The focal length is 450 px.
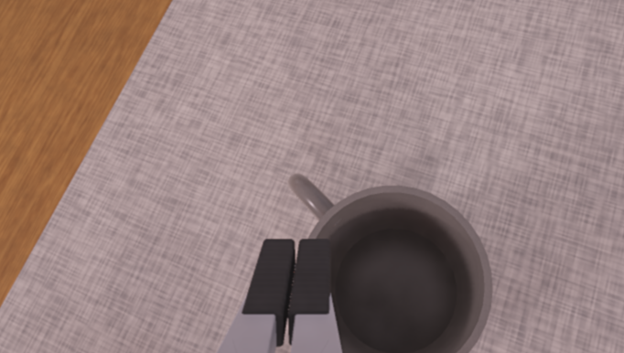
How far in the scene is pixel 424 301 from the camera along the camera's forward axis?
25.6 centimetres

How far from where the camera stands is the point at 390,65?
306 millimetres

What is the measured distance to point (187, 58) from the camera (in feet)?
1.112

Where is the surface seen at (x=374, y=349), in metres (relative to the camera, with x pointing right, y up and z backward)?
(0.035, -0.096, -0.250)

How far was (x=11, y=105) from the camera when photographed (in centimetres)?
144.8

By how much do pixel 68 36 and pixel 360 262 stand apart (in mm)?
1555

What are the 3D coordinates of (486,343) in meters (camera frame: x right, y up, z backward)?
(0.097, -0.093, -0.247)

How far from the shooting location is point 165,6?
1.453m

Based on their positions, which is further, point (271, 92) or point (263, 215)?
point (271, 92)

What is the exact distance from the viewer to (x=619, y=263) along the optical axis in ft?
0.804

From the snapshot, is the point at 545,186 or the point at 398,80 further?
the point at 398,80

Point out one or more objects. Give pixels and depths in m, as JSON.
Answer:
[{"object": "mug", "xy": [401, 279], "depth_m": 0.262}]

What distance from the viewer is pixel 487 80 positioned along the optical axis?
0.952 feet

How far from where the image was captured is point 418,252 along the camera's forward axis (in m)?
0.264

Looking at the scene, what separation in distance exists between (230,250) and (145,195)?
0.073 meters

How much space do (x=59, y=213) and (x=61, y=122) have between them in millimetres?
1236

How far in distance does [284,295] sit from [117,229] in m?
0.235

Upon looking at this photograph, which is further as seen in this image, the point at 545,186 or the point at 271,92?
the point at 271,92
